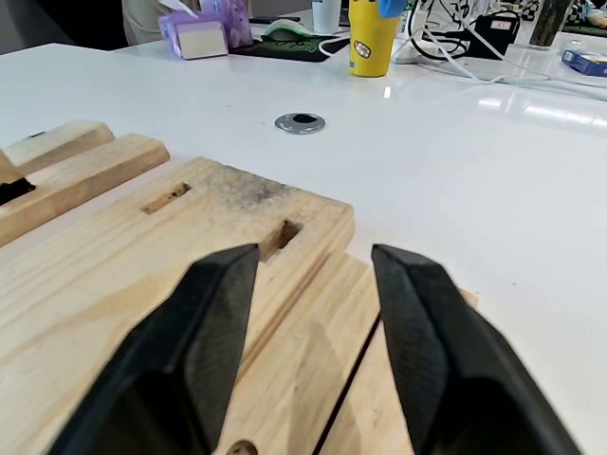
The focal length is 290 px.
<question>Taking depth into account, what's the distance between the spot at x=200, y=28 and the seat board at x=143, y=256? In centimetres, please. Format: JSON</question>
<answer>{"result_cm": 59.6}</answer>
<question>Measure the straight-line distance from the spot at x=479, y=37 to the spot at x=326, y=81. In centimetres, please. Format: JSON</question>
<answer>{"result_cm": 34.6}</answer>
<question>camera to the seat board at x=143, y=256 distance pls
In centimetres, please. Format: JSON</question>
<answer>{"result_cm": 15.0}</answer>
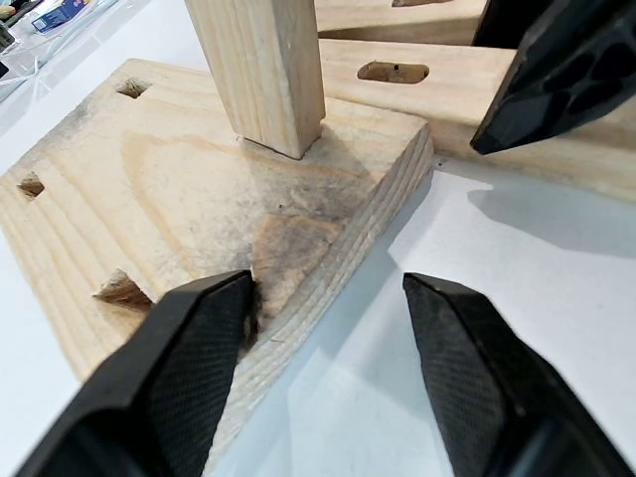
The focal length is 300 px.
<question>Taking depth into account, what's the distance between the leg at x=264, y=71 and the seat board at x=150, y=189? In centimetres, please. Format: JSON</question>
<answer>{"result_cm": 7.0}</answer>
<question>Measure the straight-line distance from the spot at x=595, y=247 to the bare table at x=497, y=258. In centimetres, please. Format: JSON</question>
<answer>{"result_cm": 2.9}</answer>
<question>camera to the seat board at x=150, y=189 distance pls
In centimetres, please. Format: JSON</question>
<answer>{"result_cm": 12.7}</answer>
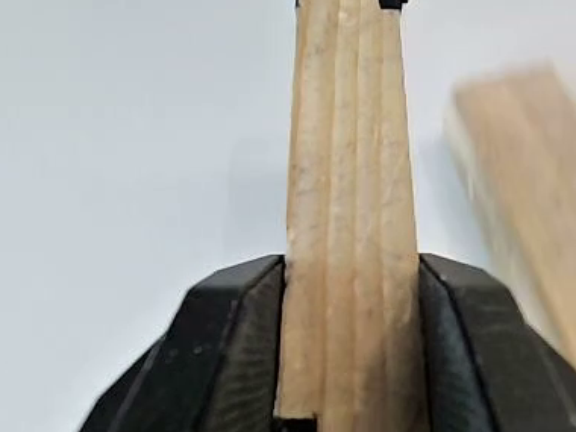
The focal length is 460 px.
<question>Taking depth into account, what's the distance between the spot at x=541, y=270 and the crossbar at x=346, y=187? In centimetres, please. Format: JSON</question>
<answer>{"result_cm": 5.4}</answer>
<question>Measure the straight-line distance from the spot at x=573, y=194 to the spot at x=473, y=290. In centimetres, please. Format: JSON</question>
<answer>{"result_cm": 7.0}</answer>
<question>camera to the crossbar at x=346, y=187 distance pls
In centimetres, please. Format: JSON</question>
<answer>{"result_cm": 10.0}</answer>
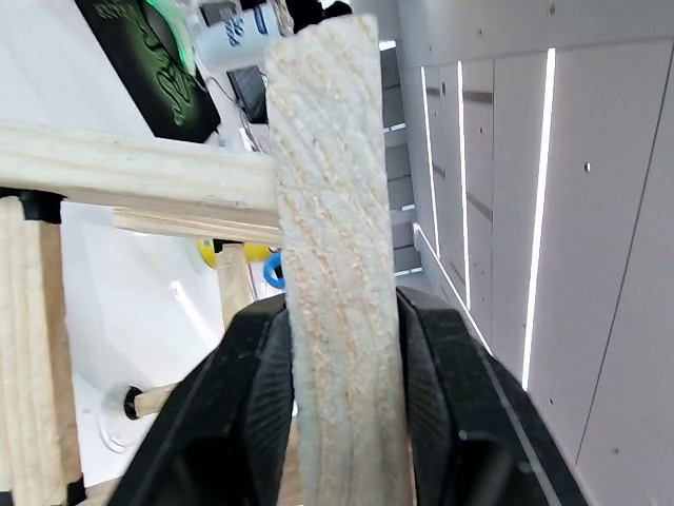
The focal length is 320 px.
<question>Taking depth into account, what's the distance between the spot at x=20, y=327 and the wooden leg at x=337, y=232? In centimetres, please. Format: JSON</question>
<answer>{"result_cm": 10.8}</answer>
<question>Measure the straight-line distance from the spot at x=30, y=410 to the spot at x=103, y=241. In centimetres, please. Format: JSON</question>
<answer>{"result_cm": 24.4}</answer>
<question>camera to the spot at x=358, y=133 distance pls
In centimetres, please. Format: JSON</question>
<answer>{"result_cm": 7.5}</answer>
